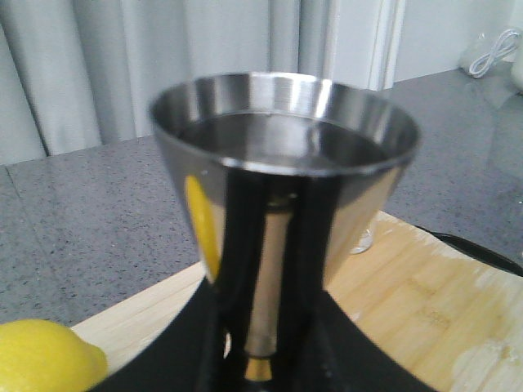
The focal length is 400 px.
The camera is 22.6 centimetres above the work surface.
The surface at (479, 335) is 2.0 centimetres above the work surface.
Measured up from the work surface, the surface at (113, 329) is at 1.9 centimetres.
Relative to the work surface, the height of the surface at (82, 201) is 0.0 centimetres.
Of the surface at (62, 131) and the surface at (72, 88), the surface at (62, 131) is lower.
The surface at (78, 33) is 14.3 centimetres above the work surface.
